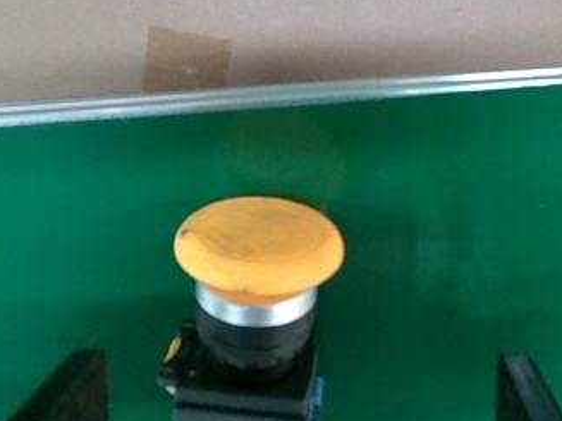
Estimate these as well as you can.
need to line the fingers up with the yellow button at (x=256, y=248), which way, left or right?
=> left
